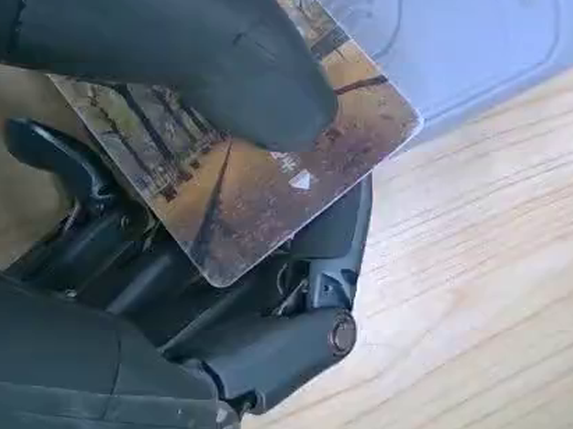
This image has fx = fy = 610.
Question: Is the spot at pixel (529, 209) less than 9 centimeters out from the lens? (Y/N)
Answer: N

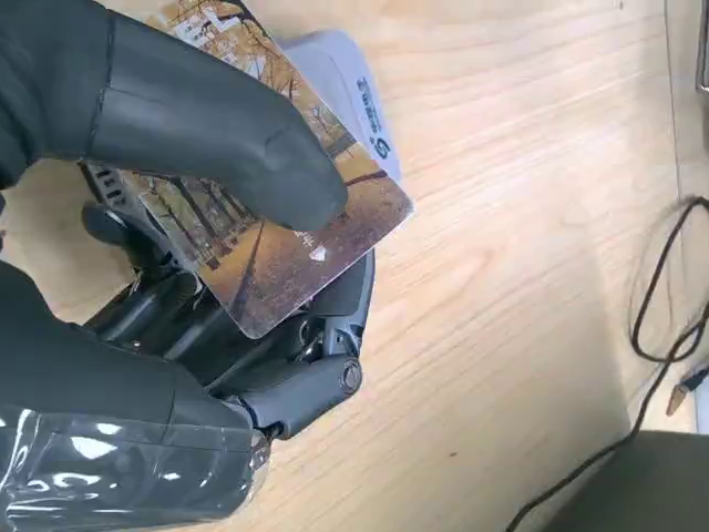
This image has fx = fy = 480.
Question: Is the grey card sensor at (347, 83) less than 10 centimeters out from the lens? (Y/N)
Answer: N

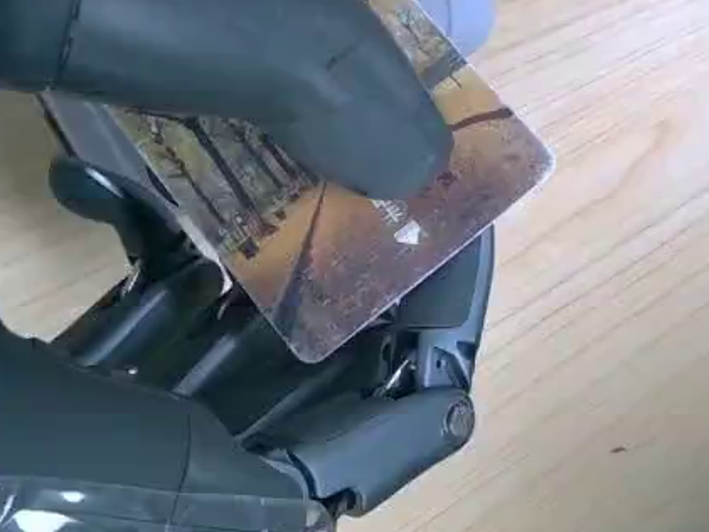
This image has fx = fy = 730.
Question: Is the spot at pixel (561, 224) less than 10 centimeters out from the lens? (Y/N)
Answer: N

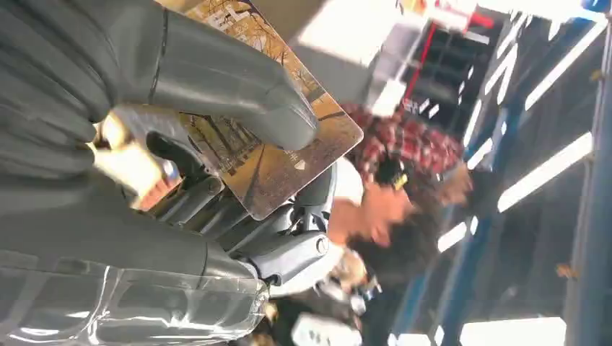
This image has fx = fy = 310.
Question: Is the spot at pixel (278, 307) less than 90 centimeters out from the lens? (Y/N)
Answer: N

